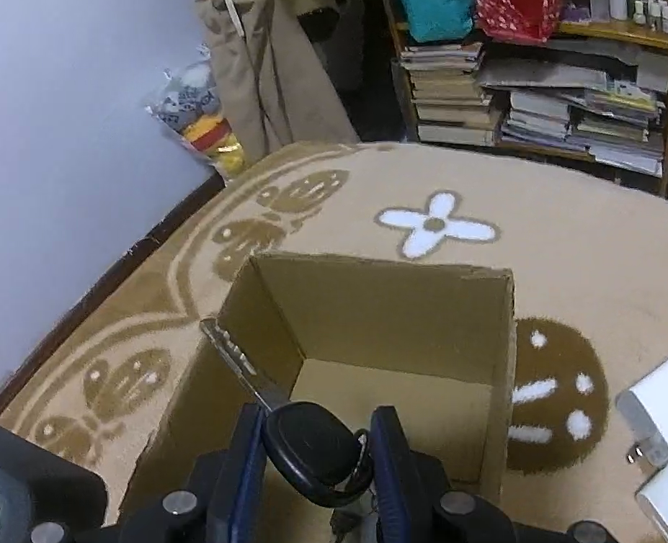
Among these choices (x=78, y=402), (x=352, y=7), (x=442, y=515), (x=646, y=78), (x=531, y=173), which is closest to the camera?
(x=442, y=515)

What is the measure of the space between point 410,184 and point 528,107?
69.6 cm

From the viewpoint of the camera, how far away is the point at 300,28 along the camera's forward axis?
0.981m

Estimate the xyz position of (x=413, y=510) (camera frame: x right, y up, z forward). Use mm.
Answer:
(16, -45, 75)

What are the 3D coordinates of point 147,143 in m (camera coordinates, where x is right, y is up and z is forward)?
(-0.527, 0.373, 1.157)

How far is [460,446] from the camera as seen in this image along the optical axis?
24.6 cm

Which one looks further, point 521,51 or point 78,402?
point 521,51

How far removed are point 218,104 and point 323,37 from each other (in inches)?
13.20

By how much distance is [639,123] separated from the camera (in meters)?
0.813

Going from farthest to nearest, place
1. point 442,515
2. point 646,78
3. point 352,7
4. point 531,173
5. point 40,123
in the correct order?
1. point 352,7
2. point 40,123
3. point 646,78
4. point 531,173
5. point 442,515

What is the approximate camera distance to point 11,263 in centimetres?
93.5

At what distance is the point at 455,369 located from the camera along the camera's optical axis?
0.887 ft

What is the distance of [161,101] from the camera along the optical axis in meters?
1.077

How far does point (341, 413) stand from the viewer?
0.924 ft

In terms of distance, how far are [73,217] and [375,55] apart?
3.011 ft

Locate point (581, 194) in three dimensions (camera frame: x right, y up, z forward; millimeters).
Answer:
(239, 78, 380)

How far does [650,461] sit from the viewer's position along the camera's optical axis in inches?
7.94

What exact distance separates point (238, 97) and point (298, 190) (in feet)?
2.223

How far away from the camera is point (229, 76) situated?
1.038 meters

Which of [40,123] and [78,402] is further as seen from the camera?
[40,123]

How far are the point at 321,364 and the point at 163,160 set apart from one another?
1.100 m

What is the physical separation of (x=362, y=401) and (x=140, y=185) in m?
1.120

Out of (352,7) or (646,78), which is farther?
(352,7)
